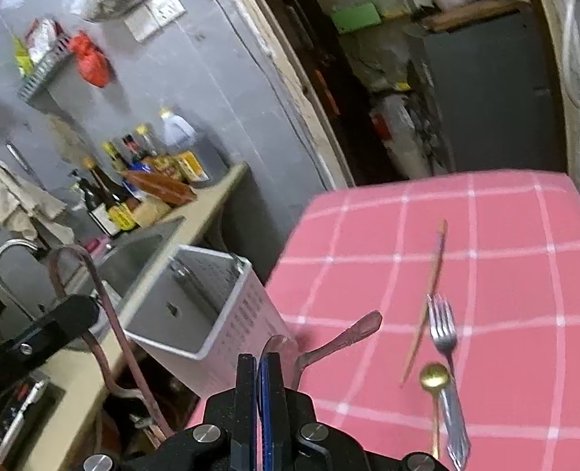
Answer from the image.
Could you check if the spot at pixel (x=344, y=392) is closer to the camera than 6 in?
No
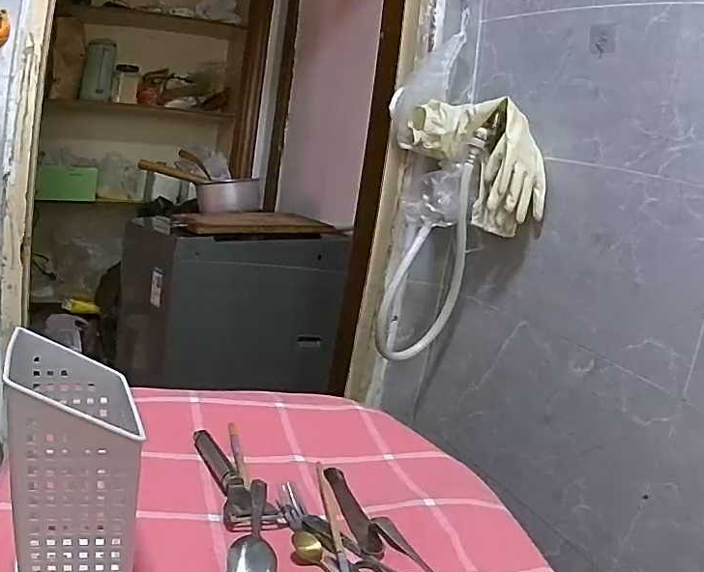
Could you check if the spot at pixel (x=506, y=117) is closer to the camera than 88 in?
Yes
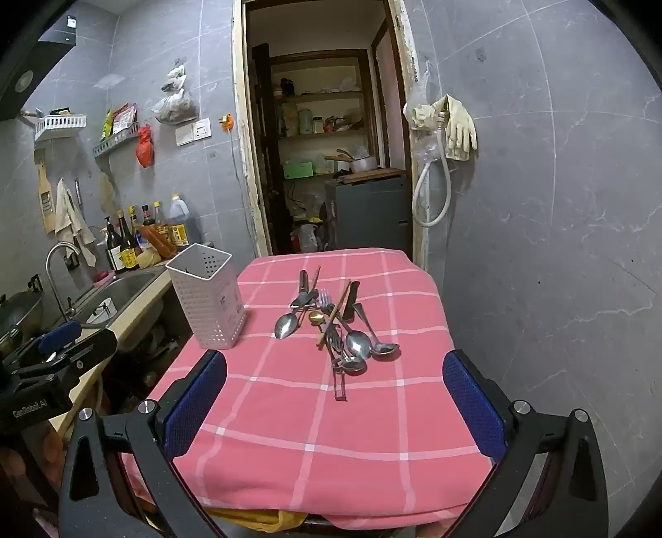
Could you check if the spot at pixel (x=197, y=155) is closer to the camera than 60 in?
Yes
